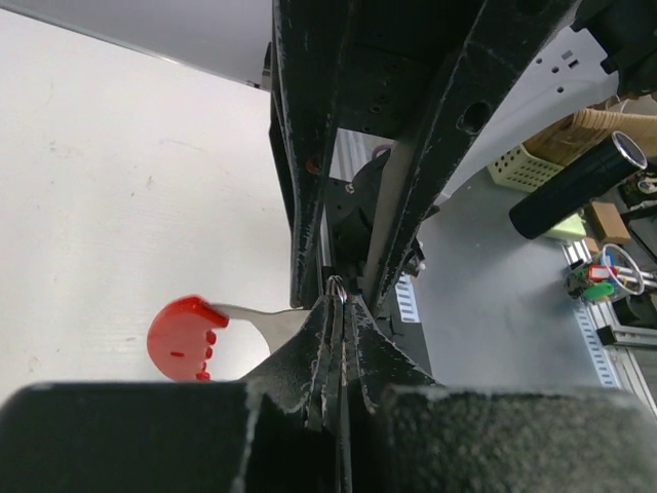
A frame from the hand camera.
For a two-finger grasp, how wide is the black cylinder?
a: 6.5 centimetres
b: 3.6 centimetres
a
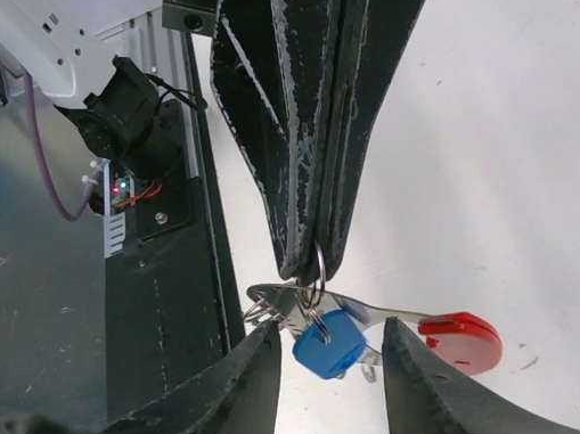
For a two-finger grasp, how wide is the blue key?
2.0 centimetres
